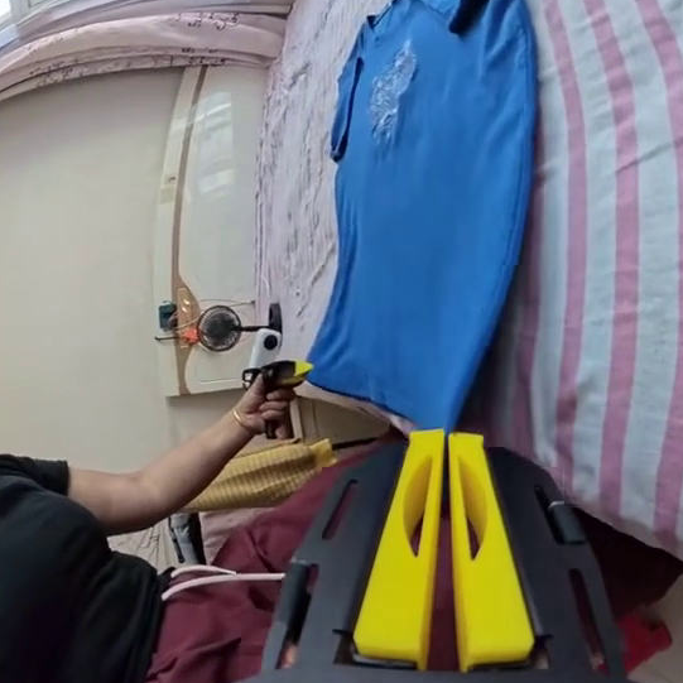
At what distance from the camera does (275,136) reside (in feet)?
5.965

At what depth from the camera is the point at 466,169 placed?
0.345 metres

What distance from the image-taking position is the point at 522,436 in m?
0.272

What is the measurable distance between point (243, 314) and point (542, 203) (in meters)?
2.135

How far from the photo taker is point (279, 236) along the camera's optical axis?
5.306ft

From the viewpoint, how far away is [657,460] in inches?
5.66

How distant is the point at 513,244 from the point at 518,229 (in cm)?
1.4

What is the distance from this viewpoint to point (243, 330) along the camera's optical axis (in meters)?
1.754

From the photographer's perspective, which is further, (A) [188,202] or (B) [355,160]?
(A) [188,202]

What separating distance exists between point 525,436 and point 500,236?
0.180m

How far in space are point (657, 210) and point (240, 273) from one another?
7.474 ft

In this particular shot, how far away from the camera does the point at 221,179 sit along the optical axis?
2.239 m

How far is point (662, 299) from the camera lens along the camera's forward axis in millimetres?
150

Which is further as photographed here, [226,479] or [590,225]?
[226,479]

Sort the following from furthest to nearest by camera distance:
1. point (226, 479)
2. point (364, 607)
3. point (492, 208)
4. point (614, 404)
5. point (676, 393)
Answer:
point (226, 479) → point (492, 208) → point (614, 404) → point (676, 393) → point (364, 607)

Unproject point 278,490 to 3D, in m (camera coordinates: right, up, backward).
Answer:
(-0.237, -0.495, -1.163)

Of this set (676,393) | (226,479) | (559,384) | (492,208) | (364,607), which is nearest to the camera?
(364,607)

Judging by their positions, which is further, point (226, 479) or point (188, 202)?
point (188, 202)

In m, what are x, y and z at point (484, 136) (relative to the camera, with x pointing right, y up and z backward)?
(0.125, 0.213, -0.316)

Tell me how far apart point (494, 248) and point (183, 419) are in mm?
2374

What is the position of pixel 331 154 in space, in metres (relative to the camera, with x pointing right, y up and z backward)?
(-0.044, 0.434, -0.802)

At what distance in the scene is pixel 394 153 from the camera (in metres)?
0.509

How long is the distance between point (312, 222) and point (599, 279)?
0.955 meters
